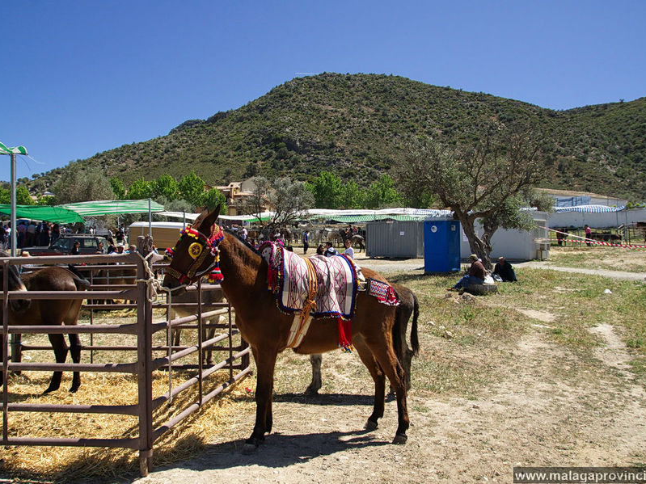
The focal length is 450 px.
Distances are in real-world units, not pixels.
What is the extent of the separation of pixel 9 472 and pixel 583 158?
91132 mm

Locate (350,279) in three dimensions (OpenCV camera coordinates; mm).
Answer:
(298, 408, 4989)

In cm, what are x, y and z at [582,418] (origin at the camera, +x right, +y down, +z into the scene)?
(315, 215, 563)

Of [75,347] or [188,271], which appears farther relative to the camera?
[75,347]

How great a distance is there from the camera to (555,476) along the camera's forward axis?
4222mm

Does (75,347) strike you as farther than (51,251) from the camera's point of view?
No

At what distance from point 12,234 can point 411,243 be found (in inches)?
1071

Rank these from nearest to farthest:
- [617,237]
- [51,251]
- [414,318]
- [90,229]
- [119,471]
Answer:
1. [119,471]
2. [414,318]
3. [51,251]
4. [90,229]
5. [617,237]

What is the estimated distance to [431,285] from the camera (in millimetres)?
17586

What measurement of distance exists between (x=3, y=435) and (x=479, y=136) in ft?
71.1

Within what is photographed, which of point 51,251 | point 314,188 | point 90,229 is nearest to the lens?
point 51,251

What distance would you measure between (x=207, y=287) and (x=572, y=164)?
8549 centimetres

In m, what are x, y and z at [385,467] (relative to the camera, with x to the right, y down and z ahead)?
(0.58, 2.11, 4.27)

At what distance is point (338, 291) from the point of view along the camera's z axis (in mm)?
4879

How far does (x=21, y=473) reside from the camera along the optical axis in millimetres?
3986

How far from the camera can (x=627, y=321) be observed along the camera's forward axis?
11.1m

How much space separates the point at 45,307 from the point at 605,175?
289ft

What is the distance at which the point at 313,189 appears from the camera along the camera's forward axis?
72238mm

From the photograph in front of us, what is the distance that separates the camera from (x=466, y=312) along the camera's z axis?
11968mm

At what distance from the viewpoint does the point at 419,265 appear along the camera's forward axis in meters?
26.4

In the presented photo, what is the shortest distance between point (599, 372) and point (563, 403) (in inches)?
77.3

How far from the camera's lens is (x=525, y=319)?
11.4m
